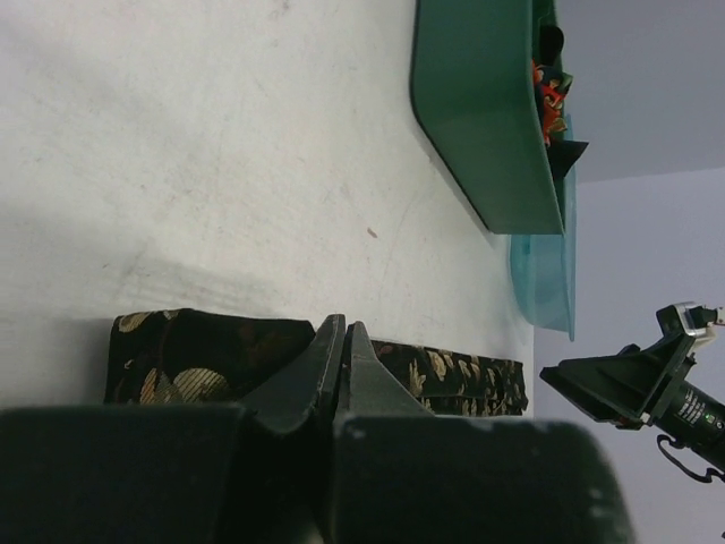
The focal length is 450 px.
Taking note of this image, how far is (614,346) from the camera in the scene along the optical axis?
844mm

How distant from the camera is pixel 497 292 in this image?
58.2 cm

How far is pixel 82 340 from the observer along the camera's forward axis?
11.5 cm

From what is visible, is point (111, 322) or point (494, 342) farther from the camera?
point (494, 342)

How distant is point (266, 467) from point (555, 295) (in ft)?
2.103

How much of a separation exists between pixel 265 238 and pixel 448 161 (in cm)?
24.9

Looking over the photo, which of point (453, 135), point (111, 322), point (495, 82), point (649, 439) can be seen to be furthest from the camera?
point (649, 439)

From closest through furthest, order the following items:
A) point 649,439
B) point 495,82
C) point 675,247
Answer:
1. point 495,82
2. point 649,439
3. point 675,247

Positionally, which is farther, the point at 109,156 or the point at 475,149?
the point at 475,149

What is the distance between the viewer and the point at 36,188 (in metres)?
0.106

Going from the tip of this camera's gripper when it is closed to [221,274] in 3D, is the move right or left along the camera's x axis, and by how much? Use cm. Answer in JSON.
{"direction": "left", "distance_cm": 4.4}

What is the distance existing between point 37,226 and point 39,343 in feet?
0.093

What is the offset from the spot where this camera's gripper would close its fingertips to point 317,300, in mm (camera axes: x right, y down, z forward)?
(-15, -6, 63)

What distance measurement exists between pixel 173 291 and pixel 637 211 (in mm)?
976

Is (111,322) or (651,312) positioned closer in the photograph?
(111,322)

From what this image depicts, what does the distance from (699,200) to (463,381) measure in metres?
0.762

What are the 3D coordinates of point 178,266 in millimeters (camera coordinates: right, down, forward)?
(-58, -3, 142)

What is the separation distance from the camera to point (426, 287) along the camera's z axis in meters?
0.346

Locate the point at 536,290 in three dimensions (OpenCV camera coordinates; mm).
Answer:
(256, 20, 646)

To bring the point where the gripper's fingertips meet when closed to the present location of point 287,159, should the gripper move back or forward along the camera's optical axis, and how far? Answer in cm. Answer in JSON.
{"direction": "forward", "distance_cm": 4.4}

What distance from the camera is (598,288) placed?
2.897 feet

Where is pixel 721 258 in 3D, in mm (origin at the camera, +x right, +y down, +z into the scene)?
(654, -33, 797)

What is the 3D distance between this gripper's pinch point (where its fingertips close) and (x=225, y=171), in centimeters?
7.2

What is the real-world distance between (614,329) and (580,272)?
0.129m

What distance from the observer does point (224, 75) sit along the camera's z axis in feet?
0.531

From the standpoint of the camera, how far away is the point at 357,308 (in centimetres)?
24.6

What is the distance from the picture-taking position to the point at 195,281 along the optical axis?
0.485ft
